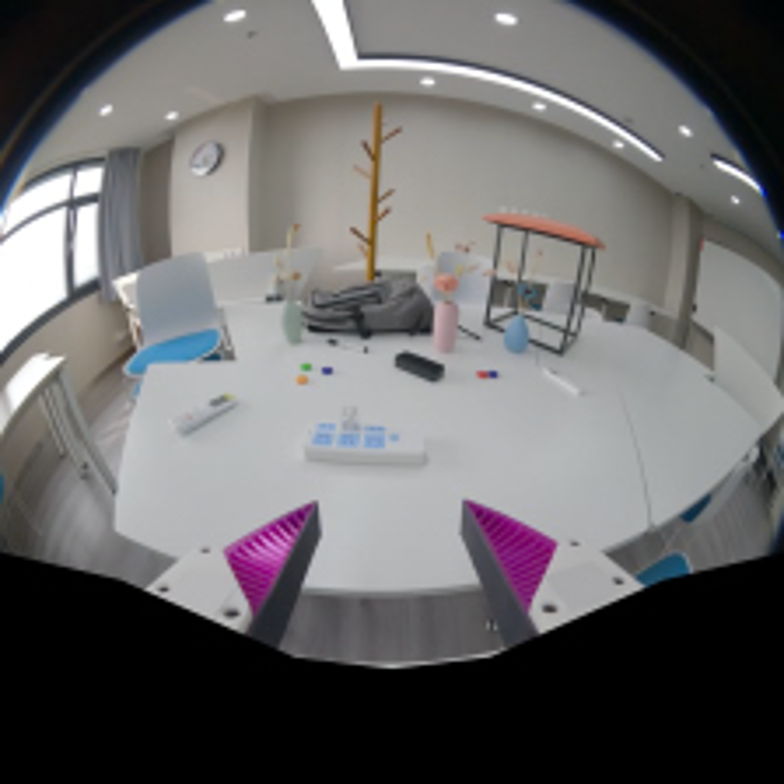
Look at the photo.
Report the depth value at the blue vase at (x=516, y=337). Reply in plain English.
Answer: The scene depth at the blue vase at (x=516, y=337) is 0.958 m.
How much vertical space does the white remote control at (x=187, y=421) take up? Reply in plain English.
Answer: The white remote control at (x=187, y=421) rises 0.033 m from the table.
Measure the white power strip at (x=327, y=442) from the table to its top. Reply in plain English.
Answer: As it sits, the white power strip at (x=327, y=442) is 0.033 m tall.
